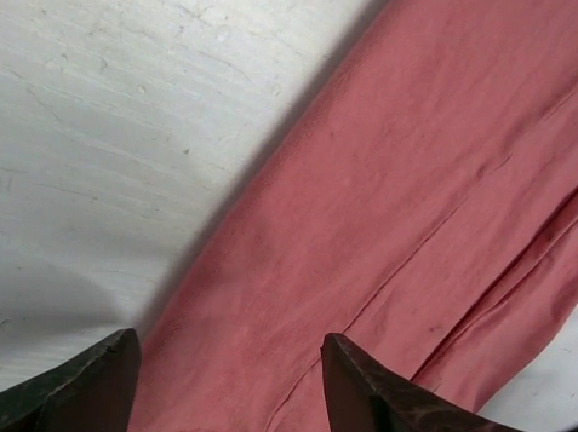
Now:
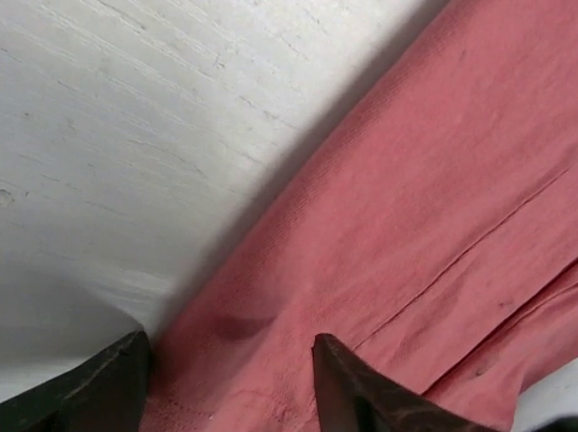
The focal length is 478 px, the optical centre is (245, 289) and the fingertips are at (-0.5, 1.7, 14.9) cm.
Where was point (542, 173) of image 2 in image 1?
[434, 216]
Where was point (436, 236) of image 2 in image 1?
[352, 276]
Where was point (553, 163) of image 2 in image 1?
[440, 207]
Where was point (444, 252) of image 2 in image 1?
[362, 289]
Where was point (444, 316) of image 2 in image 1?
[376, 345]
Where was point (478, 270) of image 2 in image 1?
[399, 301]
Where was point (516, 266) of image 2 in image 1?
[437, 294]
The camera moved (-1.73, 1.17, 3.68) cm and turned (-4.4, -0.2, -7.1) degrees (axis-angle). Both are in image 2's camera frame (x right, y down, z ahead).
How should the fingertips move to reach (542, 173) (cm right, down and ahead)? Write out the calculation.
Same point in image 1: (434, 216)
Lens distortion: small
With the camera's turn undone = (434, 216) rotated by (4.4, 0.2, 7.1) degrees = (448, 202)
Disparity in x = 448 − 542 = -94 px
Pixels from centre = 448 − 245 = 203 px
Depth = (focal length × move right − pixels from centre × move ahead) ÷ disparity = (478 × (-1.73) − 203 × 3.68) ÷ (-94) = (-826.94 − 747.04) ÷ (-94) = -1573.98 ÷ (-94) = 16.7 cm
Right of the camera = (x − centre x) × depth ÷ focal length = (542 − 245) × 16.7 ÷ 478 = 10.4 cm
Down from the camera = (y − centre y) × depth ÷ focal length = (173 − 289) × 16.7 ÷ 478 = -4.1 cm
Offset = (right, down, depth) − fingertips = (10.4, -4.1, 16.7) − (-0.5, 1.7, 14.9) = (10.9, -5.8, 1.8) cm
Is that point where the fingertips would close? no
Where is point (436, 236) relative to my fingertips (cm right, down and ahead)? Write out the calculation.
Same point in image 1: (352, 276)
Lens distortion: small
With the camera's turn undone = (352, 276) rotated by (4.4, 0.2, 7.1) degrees = (357, 253)
Disparity in x = 357 − 436 = -79 px
Pixels from centre = 357 − 245 = 112 px
Depth = (focal length × move right − pixels from centre × move ahead) ÷ disparity = (478 × (-1.73) − 112 × 3.68) ÷ (-79) = (-826.94 − 412.16) ÷ (-79) = -1239.1 ÷ (-79) = 15.7 cm
Right of the camera = (x − centre x) × depth ÷ focal length = (436 − 245) × 15.7 ÷ 478 = 6.3 cm
Down from the camera = (y − centre y) × depth ÷ focal length = (236 − 289) × 15.7 ÷ 478 = -1.7 cm
Offset = (right, down, depth) − fingertips = (6.3, -1.7, 15.7) − (-0.5, 1.7, 14.9) = (6.8, -3.4, 0.8) cm
Is that point where the fingertips would close? no
